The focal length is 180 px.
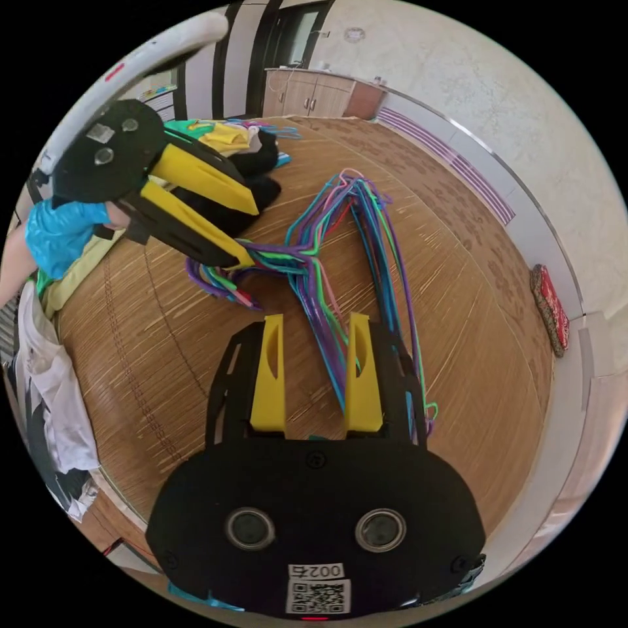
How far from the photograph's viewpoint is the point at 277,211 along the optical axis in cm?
35.3

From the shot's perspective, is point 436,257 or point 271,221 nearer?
point 271,221

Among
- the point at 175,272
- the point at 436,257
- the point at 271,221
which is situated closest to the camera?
the point at 175,272

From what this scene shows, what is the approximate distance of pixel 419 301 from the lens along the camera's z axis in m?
0.355

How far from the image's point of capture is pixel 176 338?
0.736ft

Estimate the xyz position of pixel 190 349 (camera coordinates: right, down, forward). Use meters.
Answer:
(-0.183, 0.049, 0.226)

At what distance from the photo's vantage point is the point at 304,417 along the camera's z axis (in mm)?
236

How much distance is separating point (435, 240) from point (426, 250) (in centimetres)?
9.1

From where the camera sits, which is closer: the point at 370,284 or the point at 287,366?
the point at 287,366

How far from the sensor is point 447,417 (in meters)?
0.287

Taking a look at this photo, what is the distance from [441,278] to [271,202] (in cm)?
46.0

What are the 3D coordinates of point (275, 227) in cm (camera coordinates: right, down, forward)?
(-8.1, -17.5, 33.5)

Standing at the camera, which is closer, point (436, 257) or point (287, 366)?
point (287, 366)

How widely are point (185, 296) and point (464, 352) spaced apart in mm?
590

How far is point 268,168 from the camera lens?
0.375 meters

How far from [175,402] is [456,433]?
529mm

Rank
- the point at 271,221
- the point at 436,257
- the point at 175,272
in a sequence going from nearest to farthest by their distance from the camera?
1. the point at 175,272
2. the point at 271,221
3. the point at 436,257

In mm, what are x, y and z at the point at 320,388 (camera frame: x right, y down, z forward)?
(5, 106, 255)

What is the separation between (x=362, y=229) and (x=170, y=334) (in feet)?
1.376

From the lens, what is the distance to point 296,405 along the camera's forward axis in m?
0.239

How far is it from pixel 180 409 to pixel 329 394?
219mm

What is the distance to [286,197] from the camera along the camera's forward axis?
378 mm

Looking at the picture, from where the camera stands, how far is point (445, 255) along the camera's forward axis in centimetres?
45.6
